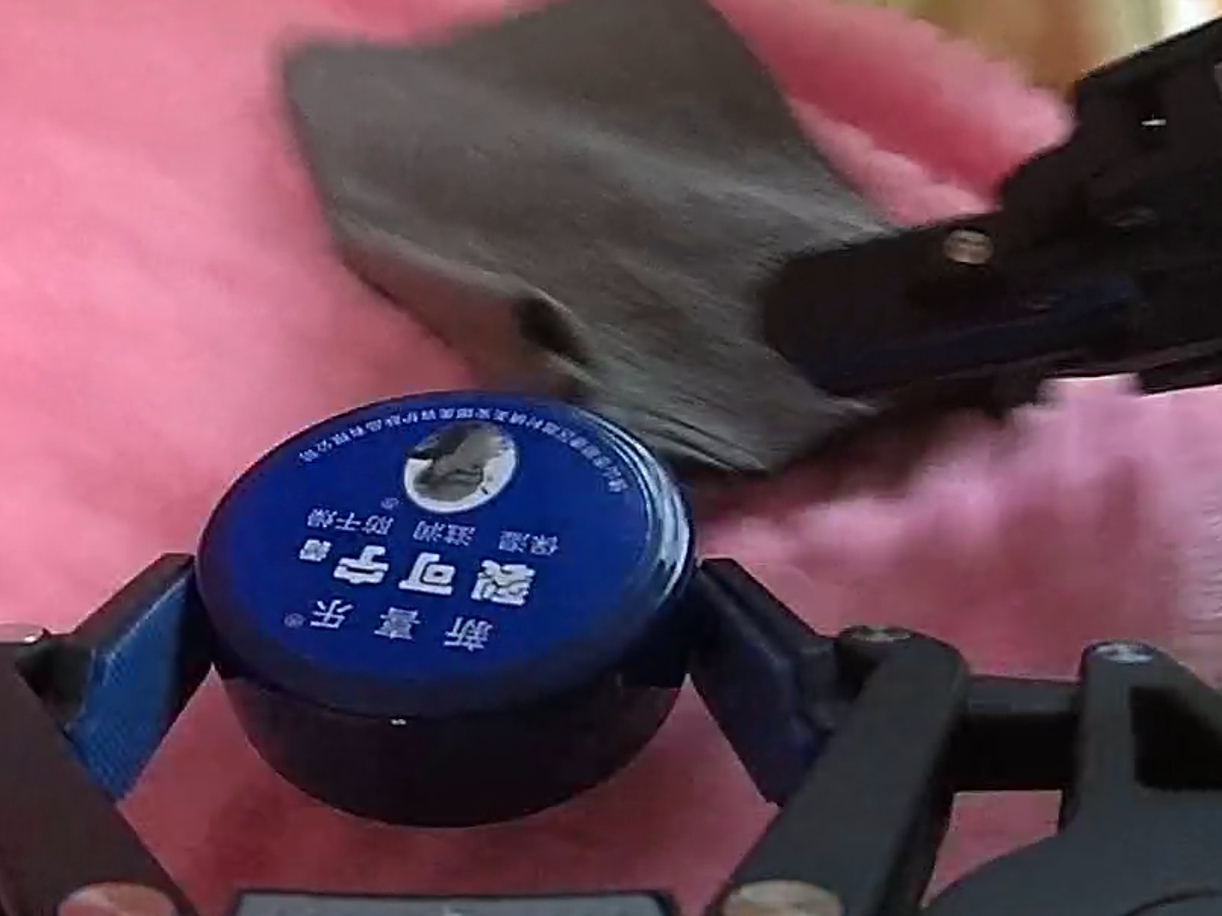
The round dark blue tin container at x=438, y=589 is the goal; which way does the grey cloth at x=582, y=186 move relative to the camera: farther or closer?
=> closer
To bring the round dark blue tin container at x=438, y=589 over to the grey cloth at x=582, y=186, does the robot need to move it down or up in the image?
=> up
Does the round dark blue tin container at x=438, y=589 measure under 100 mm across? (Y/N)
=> Y
